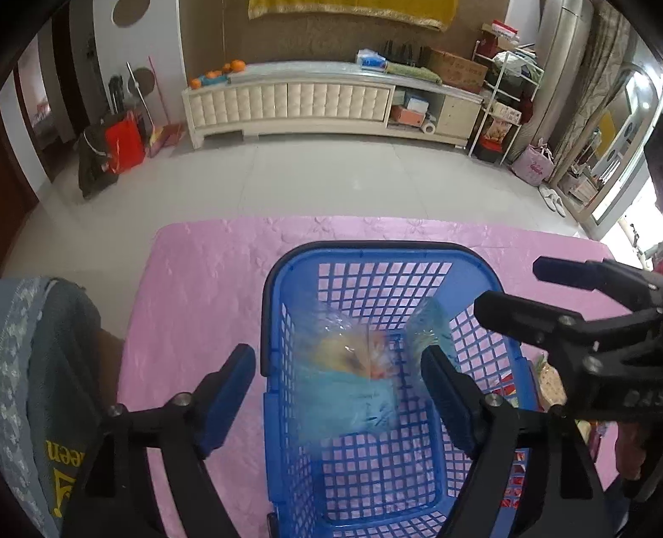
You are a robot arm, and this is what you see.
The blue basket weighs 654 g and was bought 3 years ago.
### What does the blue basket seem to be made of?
Plastic

### Which is closer: the long cream cabinet at x=311, y=104, the spot at pixel x=195, y=355?
the spot at pixel x=195, y=355

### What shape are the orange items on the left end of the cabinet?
Round, like small balls

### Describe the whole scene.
A blue mesh basket holding a few plastic-wrapped items sits on a pink-covered surface, with black gripper arms around it. Behind it is a room with a shiny pale floor, a long cream cabinet against the wall and a white rack of items. Cleaning tools stand on the left, and a mirror and curtain are on the right.

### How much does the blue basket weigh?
The blue basket weighs 654 g.

